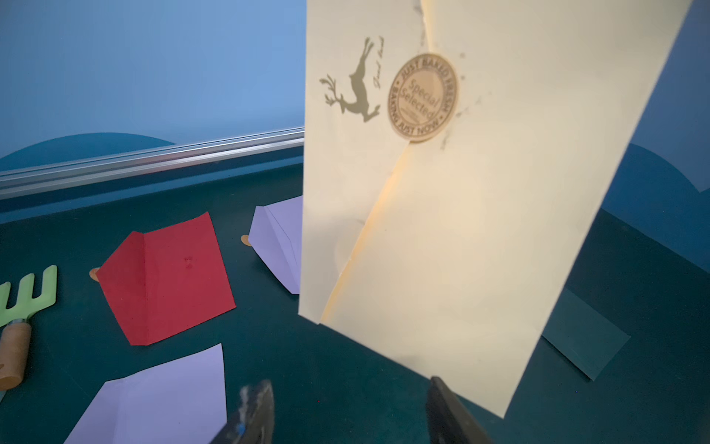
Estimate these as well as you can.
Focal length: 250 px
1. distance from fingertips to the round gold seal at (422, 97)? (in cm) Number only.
10.5
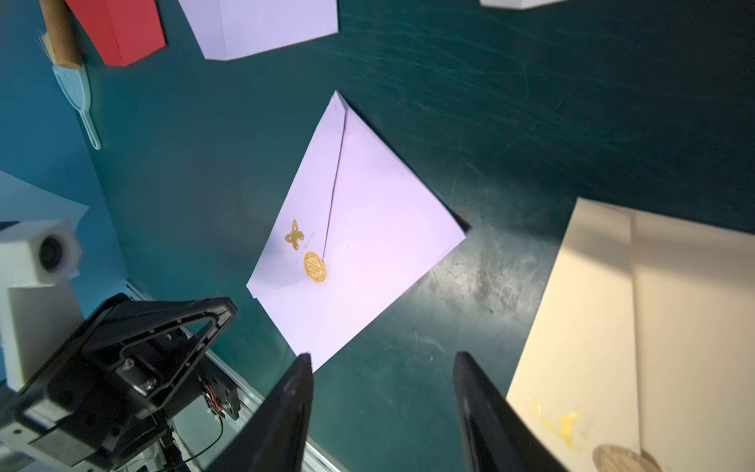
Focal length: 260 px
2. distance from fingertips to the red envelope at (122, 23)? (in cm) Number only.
40.0
